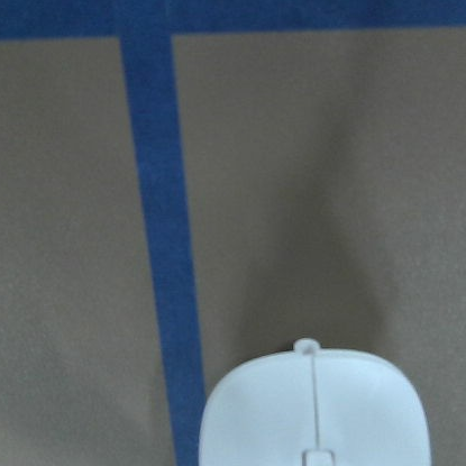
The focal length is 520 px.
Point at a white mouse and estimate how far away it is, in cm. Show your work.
Pixel: (313, 432)
Edge pixels: (201, 429), (427, 429)
Apparent size = 427 - 201 = 226 px
Actual size ~ 5.4 cm
Distance from the camera = focal length * actual size / apparent size = 520 * 5.4 / 226 = 12.4 cm
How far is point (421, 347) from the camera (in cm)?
13.8
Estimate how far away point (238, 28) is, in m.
0.102
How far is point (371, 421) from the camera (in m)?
0.121
